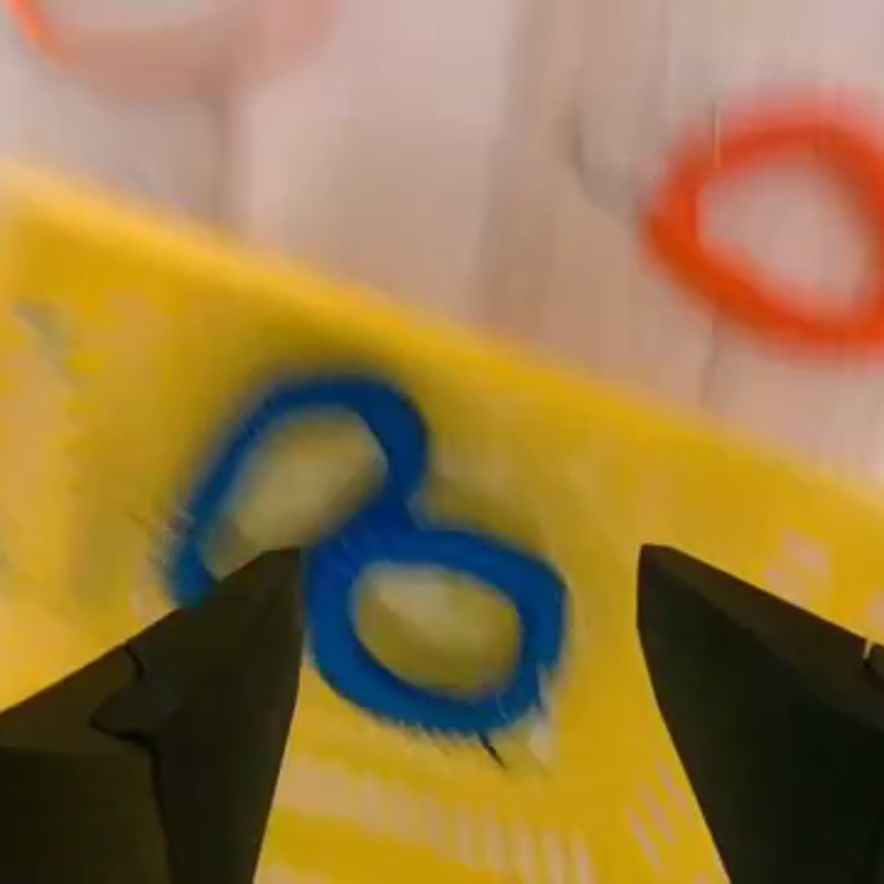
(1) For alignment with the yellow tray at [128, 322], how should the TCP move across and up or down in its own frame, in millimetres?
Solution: 62 left, then 27 up
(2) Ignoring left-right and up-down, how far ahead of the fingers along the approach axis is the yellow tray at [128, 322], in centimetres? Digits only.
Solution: 5.2
